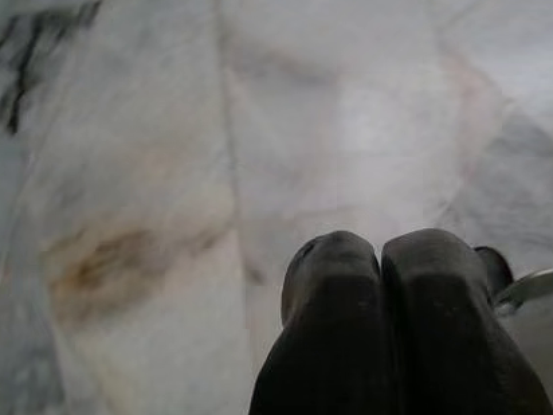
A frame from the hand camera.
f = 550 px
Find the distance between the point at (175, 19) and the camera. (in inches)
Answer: About 28.1in.
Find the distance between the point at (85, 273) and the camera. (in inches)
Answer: About 28.7in.
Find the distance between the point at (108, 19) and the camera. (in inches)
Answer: About 29.0in.
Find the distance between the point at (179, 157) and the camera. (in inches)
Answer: About 27.7in.
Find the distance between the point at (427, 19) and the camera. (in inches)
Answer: About 25.3in.
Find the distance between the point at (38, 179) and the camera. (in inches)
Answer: About 29.7in.
